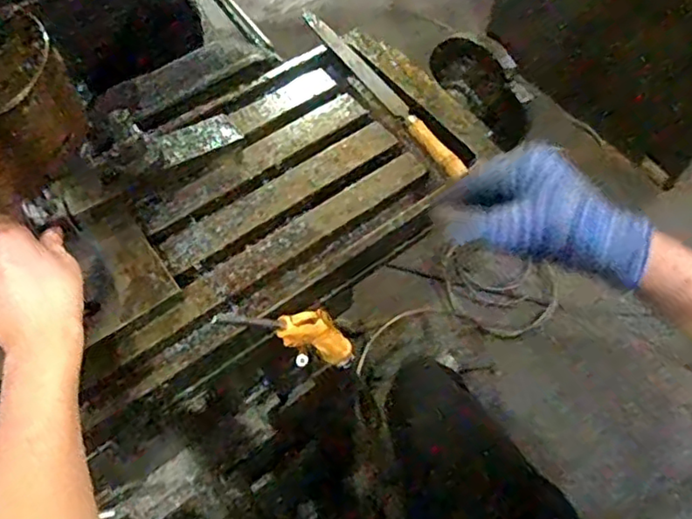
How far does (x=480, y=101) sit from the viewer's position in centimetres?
68.8

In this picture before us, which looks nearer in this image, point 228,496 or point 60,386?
point 60,386

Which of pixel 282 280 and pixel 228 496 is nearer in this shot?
pixel 282 280

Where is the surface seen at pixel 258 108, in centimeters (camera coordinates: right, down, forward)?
(-9.4, -16.1, 61.4)

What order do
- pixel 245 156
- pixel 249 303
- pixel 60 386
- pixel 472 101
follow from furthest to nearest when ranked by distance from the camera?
pixel 472 101
pixel 245 156
pixel 249 303
pixel 60 386

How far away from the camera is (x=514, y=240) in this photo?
377 millimetres

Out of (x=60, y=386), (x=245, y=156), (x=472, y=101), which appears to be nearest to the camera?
(x=60, y=386)

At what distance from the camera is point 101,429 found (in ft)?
1.899

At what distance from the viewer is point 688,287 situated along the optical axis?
0.373m

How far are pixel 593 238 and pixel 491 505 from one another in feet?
1.238

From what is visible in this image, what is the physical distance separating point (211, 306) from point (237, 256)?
0.159 feet

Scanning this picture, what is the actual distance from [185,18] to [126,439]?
1.561 ft

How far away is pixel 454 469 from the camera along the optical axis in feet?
2.205

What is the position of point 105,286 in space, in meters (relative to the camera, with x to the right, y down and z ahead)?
(-0.196, 0.020, 0.483)

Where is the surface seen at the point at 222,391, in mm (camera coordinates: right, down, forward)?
(-125, 130, 612)

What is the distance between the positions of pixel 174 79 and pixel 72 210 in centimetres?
18.5

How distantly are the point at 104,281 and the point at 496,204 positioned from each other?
316 millimetres

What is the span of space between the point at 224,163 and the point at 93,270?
0.158 meters

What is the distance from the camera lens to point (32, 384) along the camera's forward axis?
1.212ft

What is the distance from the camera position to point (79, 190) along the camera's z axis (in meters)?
0.492

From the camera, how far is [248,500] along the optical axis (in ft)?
2.003

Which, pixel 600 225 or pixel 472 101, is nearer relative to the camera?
pixel 600 225

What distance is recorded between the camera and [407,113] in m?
0.588
